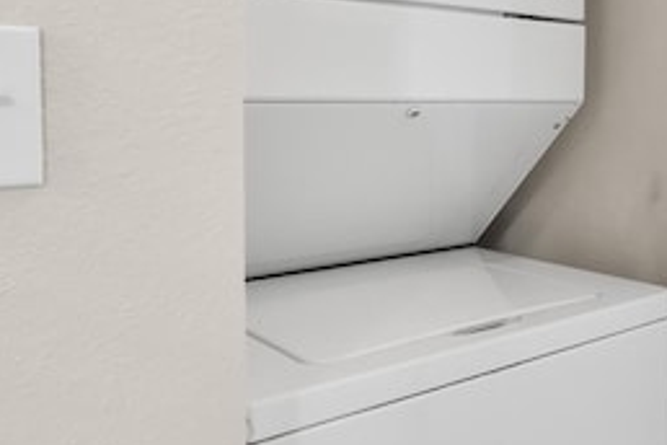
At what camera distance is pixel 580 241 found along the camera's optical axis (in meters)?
1.71

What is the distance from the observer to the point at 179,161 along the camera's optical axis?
0.83 metres

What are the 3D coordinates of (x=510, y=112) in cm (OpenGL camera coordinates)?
(34, 21, -155)

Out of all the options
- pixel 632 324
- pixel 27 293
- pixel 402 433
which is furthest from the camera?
pixel 632 324

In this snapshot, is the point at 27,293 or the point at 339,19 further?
the point at 339,19

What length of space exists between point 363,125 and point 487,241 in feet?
2.15

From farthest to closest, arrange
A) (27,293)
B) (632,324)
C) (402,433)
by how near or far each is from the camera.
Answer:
(632,324)
(402,433)
(27,293)

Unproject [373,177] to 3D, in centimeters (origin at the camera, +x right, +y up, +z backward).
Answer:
(8, 9, -156)

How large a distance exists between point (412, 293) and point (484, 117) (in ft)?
1.15

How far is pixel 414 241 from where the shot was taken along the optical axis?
180 centimetres

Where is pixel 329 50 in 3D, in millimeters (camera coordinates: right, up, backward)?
(-2, 266, -1292)

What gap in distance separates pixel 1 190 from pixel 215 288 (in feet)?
0.69

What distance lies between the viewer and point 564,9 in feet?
5.00

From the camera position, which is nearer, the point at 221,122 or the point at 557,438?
the point at 221,122

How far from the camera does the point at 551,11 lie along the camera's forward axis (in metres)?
1.51

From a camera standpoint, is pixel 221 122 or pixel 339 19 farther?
pixel 339 19

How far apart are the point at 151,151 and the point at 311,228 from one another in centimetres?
80

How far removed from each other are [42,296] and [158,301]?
0.10 meters

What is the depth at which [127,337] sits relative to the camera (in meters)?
0.83

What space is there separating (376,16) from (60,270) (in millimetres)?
707

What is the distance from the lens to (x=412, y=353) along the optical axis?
1164 millimetres

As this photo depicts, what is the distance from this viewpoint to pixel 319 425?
1061 millimetres

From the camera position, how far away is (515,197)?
1871mm
